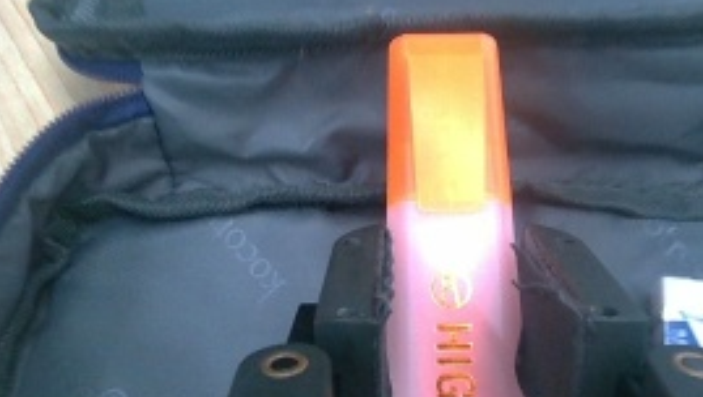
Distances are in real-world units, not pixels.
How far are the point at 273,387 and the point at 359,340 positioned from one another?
0.041 ft

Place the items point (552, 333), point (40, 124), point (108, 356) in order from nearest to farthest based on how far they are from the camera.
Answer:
point (552, 333) → point (108, 356) → point (40, 124)

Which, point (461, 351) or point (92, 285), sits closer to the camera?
point (461, 351)

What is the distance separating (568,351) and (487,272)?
21 millimetres

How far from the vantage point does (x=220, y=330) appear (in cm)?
14.0

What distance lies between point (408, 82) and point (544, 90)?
0.062 metres

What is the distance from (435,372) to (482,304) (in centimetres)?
1.3

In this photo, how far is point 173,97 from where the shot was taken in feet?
0.503

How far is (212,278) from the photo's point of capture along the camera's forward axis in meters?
0.147

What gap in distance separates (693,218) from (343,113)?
0.326 ft

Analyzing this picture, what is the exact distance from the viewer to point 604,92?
0.476ft

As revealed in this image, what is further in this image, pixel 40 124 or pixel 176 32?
pixel 40 124

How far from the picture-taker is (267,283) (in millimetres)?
145

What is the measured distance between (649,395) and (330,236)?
9.9 centimetres

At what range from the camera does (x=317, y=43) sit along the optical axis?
0.488ft

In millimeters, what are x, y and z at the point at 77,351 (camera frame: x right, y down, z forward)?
(-64, 36, 138)

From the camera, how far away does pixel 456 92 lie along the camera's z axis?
0.099 metres

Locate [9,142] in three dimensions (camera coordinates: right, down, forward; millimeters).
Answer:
(-103, -17, 183)

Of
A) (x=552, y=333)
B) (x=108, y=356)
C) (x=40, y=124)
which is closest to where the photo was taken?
(x=552, y=333)

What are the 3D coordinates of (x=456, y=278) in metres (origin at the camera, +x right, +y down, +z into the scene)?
(0.017, 0.013, 0.088)

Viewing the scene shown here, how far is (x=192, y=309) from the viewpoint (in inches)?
5.62

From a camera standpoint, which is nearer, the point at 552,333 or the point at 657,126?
the point at 552,333

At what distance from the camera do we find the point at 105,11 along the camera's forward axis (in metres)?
0.159
